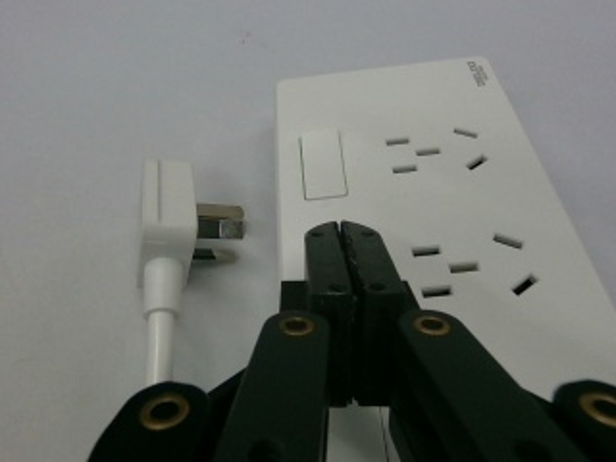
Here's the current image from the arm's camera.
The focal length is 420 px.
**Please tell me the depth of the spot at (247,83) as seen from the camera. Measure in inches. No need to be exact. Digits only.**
8

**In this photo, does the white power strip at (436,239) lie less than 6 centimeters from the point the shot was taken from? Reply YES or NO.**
NO

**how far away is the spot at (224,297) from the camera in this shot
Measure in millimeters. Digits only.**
144

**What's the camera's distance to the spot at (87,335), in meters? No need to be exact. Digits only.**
0.14

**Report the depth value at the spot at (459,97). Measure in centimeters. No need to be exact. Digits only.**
15

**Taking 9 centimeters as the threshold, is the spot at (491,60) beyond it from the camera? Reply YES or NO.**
YES

